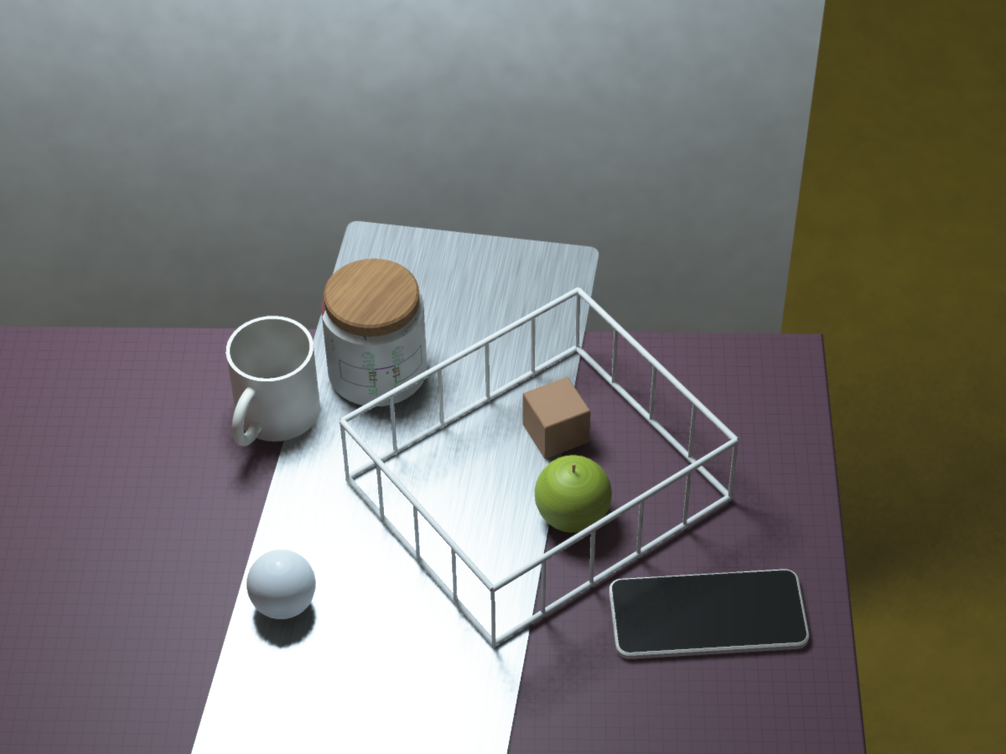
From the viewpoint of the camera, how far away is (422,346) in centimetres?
187.7

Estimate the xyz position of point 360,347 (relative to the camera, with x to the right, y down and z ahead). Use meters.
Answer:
(-0.122, -0.025, 1.834)

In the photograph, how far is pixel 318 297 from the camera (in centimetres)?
237.4

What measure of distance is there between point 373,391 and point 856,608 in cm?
121.0

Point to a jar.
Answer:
(373, 330)

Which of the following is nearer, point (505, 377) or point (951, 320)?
point (505, 377)

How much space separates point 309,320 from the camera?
2403 millimetres

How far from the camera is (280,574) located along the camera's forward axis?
5.626 feet

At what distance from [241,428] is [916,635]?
133.6 centimetres

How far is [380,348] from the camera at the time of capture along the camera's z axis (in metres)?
1.835

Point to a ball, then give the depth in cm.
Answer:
[281,584], 171.3 cm

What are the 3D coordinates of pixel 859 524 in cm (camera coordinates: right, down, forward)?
(49.7, 20.5, 298.4)

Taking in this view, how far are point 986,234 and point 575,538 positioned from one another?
182.4 centimetres

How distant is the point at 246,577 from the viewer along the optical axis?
1.738 metres

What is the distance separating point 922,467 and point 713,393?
121.5 cm

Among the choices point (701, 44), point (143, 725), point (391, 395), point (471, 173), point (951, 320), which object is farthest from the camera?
point (951, 320)

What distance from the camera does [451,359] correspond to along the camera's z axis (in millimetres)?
1827

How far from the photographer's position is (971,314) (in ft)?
10.629

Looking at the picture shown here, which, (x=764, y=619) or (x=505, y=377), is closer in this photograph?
(x=764, y=619)
